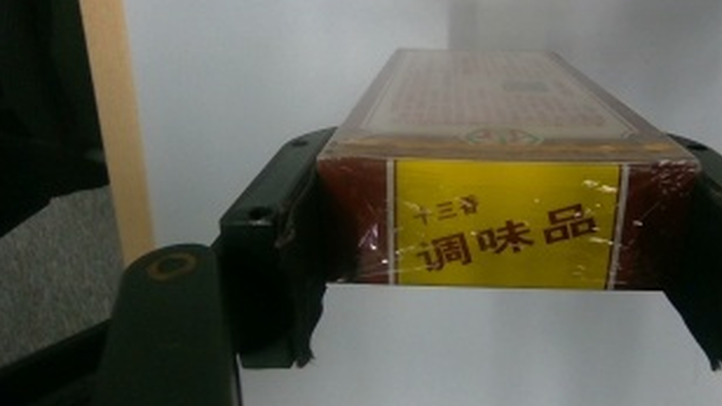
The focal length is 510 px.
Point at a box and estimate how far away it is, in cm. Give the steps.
Pixel: (505, 184)
Opposite edges: (317, 165), (697, 173)
Span in pixels = √((697 - 317)² + (173 - 165)²) = 380 px
Physical span ≈ 5.4 cm
Distance = focal length × physical span / span in pixels = 510 × 5.4 / 380 = 7.2 cm
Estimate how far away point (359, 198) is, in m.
0.072
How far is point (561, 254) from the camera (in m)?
0.071
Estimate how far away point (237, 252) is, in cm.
6.5
